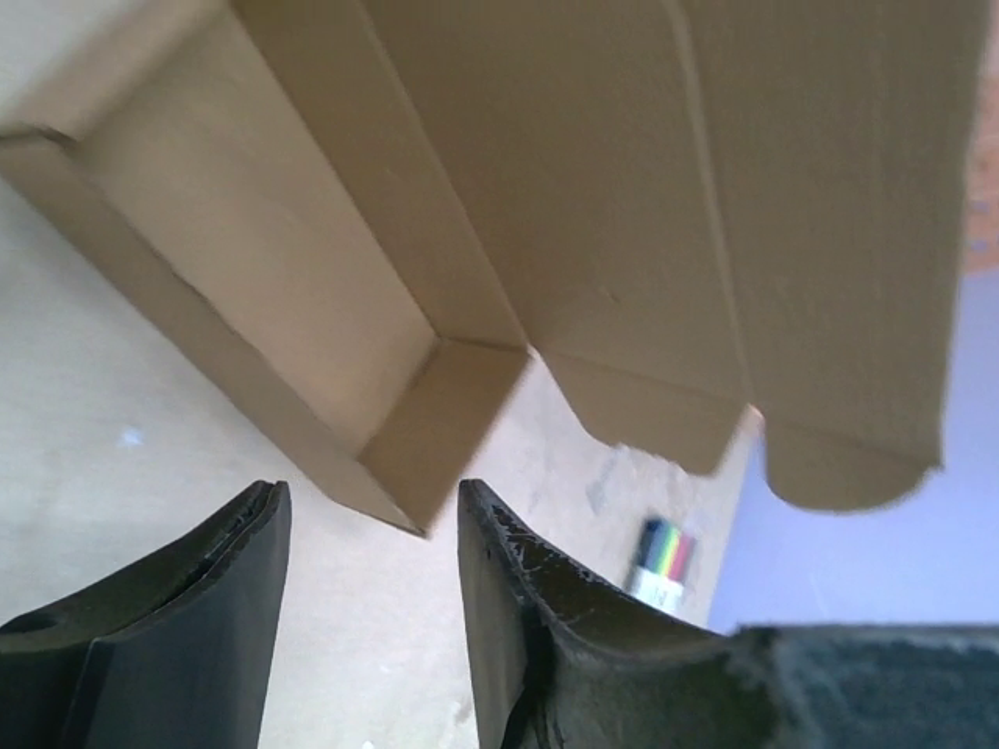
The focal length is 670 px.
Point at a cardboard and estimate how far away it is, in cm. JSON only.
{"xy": [389, 191], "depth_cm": 24.1}
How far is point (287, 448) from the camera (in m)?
0.250
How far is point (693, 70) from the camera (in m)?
0.139
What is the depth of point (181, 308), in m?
0.192
